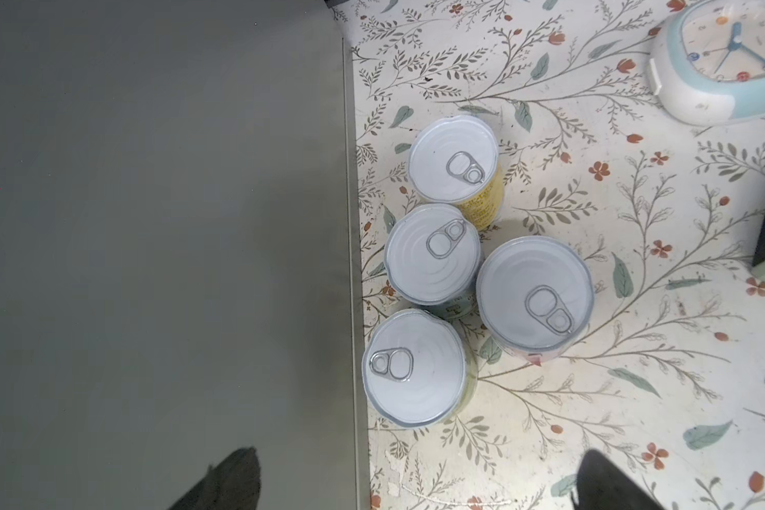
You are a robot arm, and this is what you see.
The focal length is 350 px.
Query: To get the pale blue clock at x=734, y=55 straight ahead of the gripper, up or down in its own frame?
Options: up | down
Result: up
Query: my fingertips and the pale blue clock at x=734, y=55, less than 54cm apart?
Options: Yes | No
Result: Yes
